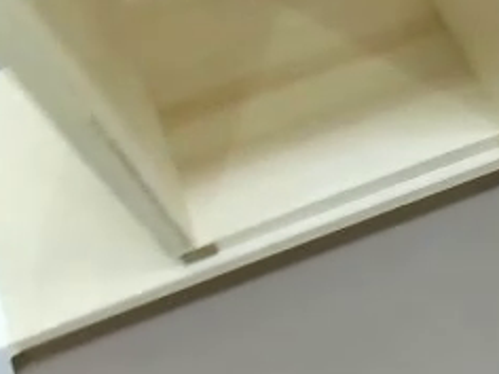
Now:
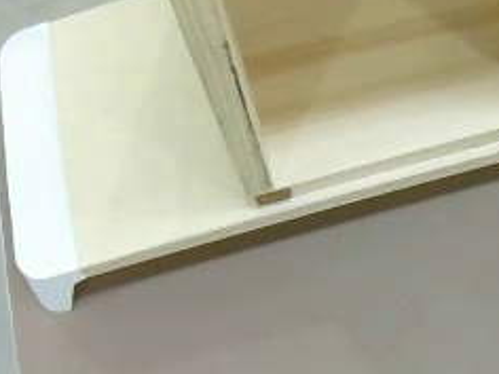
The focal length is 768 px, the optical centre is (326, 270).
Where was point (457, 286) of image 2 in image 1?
[407, 326]
